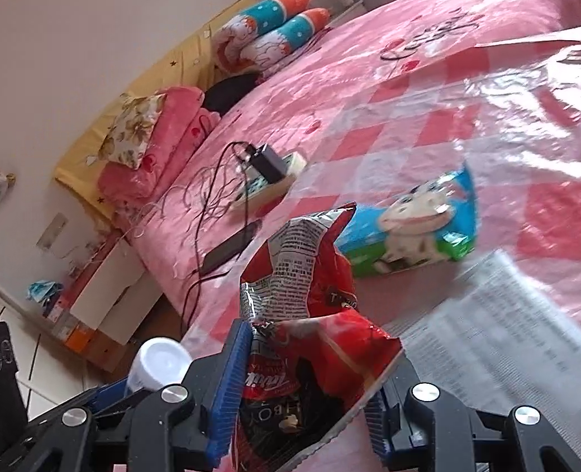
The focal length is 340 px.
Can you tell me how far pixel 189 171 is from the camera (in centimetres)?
148.7

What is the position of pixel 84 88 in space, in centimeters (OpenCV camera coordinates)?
(-133.0, -94.5, 177.3)

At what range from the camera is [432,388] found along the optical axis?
0.244 feet

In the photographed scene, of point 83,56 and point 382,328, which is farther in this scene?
point 83,56

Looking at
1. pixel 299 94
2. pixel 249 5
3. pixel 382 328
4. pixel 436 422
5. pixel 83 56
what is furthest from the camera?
pixel 249 5

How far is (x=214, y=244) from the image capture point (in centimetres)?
70.7

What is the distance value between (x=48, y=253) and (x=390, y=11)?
2.351 metres

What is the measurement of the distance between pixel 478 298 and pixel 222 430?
4.73 inches

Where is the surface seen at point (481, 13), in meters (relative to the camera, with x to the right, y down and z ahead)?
(0.473, -0.568, 0.633)

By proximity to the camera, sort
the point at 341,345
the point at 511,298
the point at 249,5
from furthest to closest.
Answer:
the point at 249,5 → the point at 511,298 → the point at 341,345

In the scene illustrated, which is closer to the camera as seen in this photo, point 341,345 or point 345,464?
point 341,345

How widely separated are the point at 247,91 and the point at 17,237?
170.1cm

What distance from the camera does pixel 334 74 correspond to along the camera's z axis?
3.268 ft

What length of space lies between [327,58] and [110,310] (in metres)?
1.659

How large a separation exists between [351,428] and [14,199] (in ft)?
7.603

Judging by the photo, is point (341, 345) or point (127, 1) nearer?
point (341, 345)

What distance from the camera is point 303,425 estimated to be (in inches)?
3.44

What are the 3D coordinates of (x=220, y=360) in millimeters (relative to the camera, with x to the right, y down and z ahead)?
(-21, 36, 94)

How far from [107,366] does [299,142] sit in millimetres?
1788

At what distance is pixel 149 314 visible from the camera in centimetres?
189.5

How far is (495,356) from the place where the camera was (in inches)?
4.32

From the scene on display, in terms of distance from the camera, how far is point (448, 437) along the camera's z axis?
0.058 metres

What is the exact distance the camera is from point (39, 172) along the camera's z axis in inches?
66.85
